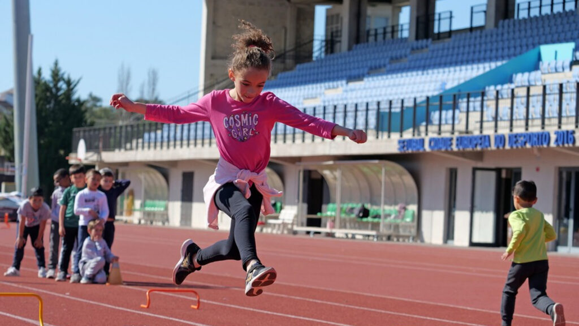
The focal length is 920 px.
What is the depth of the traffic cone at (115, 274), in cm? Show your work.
Edges: (115, 261), (115, 285)
Actual size ≈ 36.2 cm
Size in the image = 285 - 261 = 24 px
Distance from the camera = focal length * actual size / size in the image = 920 * 36.2 / 24 = 1387.7 cm
